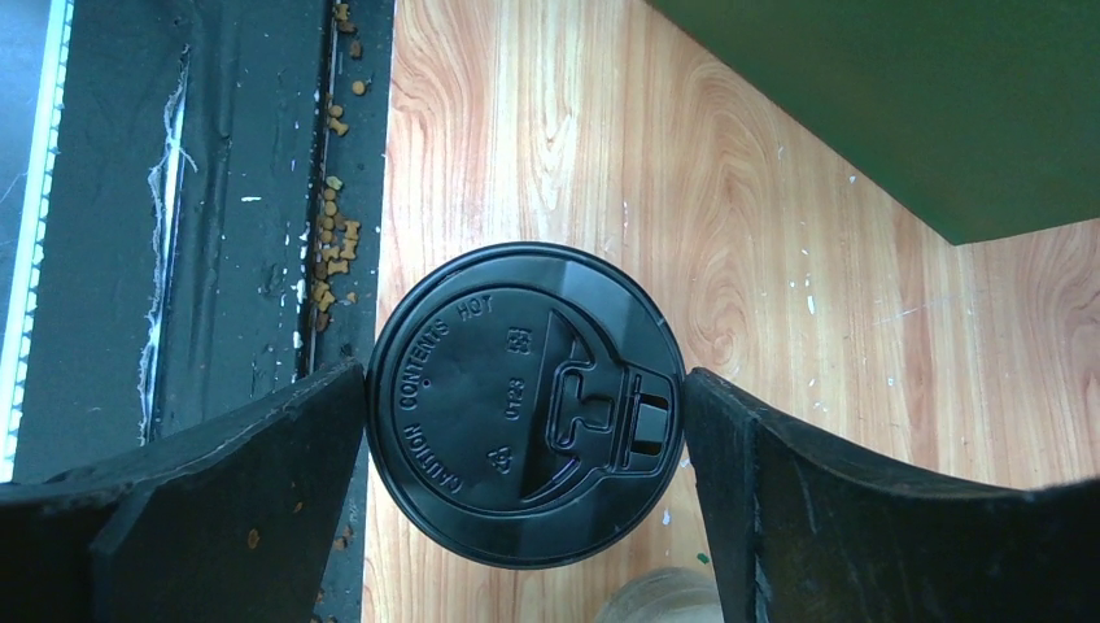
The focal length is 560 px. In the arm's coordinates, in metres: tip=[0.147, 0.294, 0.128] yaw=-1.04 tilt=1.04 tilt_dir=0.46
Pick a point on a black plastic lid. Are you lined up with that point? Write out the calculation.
Black plastic lid: pixel (524, 375)
Where the gripper would land if it went straight down: (522, 375)
Gap right in the picture ≈ 0.001 m
Gap up in the picture ≈ -0.001 m
Picture right, in the arm's axes = (cos(yaw), sin(yaw)) = (cos(-1.04), sin(-1.04)) = (0.506, -0.862)
Picture up, in the arm's axes = (-sin(yaw), cos(yaw)) = (0.862, 0.506)
Move = gap right × picture right + gap up × picture up = 0.001 × (0.506, -0.862) + (-0.001) × (0.862, 0.506) = (0.000, -0.001) m
New position = tip + move = (0.147, 0.294) + (0.000, -0.001) = (0.147, 0.293) m
Length of the move = √(0.000² + (-0.001)²) = 0.001 m
Lined up (within 0.02 m)? 0.001 < 0.02, so yes
